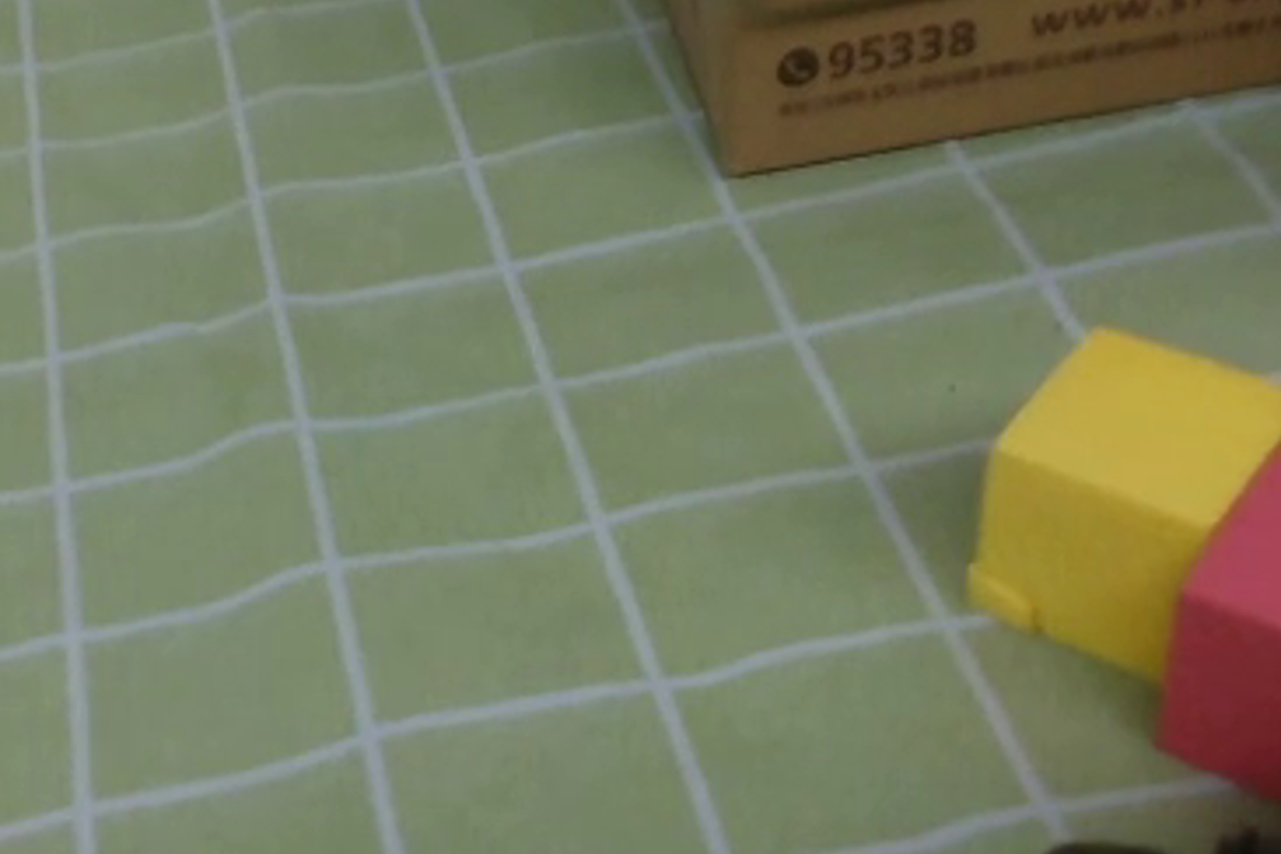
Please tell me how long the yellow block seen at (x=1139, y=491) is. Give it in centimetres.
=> It's about 5.0 centimeters long.
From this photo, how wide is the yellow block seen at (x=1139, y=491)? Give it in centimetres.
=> Looks like 3.5 centimeters.
